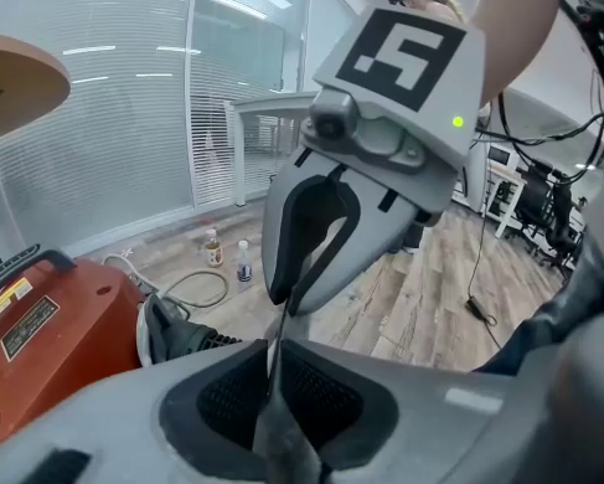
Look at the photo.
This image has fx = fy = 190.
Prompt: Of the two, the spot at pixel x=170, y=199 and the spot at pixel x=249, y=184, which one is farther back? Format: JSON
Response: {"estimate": "spot at pixel x=249, y=184"}

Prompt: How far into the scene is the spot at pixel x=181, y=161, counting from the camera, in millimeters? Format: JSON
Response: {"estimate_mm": 976}

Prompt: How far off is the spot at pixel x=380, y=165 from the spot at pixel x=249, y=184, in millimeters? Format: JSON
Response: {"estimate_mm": 1548}

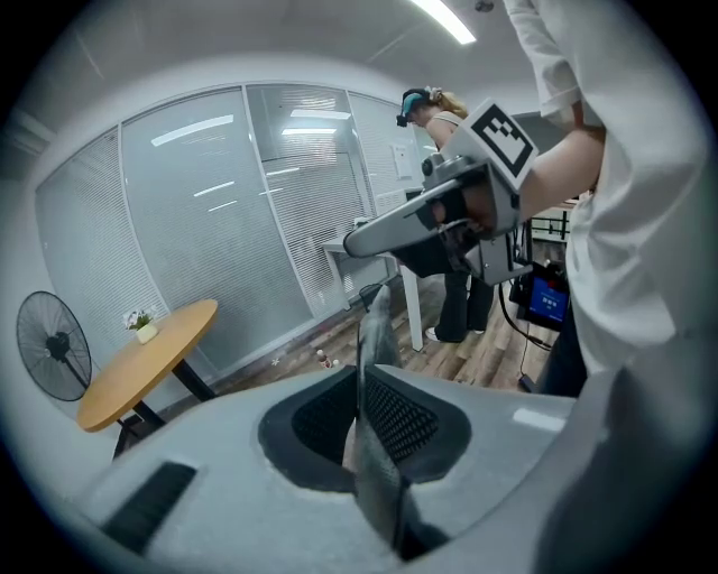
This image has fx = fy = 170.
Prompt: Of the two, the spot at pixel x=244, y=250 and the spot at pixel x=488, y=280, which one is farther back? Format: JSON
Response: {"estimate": "spot at pixel x=244, y=250"}

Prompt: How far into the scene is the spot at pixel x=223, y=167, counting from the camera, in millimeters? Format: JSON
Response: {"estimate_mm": 949}

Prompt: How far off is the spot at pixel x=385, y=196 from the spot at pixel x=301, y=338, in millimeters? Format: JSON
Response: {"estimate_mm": 1445}

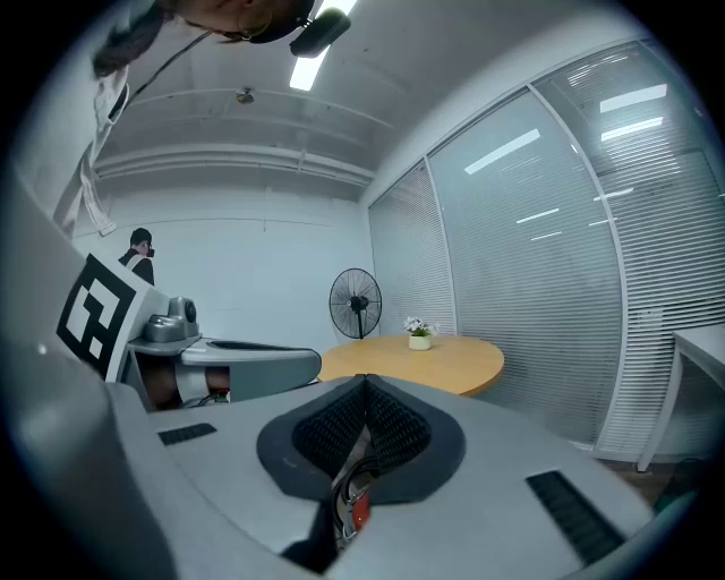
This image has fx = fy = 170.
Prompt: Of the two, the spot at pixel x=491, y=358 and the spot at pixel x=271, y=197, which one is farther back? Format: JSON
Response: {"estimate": "spot at pixel x=271, y=197"}

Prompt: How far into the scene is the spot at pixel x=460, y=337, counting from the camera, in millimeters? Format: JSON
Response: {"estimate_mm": 1118}

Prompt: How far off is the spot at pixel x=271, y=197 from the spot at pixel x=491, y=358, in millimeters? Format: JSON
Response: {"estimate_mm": 2684}

